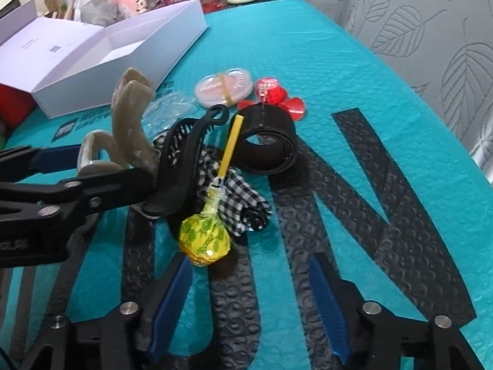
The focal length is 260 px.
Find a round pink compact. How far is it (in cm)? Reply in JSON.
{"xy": [229, 87], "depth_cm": 21.6}
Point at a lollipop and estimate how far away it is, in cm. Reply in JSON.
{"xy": [204, 240], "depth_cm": 12.1}
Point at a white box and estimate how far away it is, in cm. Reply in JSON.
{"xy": [69, 64], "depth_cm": 32.6}
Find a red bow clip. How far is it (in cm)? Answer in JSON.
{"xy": [271, 92], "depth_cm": 17.9}
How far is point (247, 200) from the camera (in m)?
0.130
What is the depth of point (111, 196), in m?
0.113
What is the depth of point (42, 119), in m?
0.323
